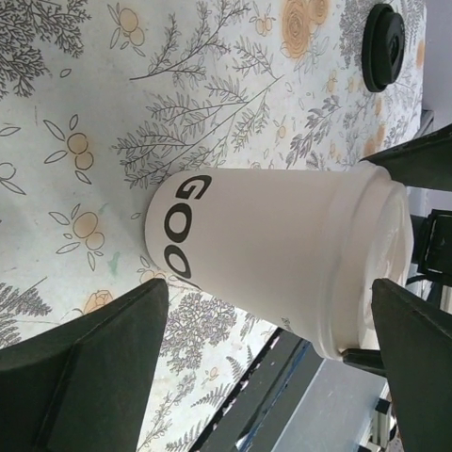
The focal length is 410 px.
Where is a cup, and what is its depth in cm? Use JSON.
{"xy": [282, 239], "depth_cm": 16.4}
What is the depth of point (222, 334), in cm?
30.0
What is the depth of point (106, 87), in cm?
18.0
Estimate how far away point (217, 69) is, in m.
0.238
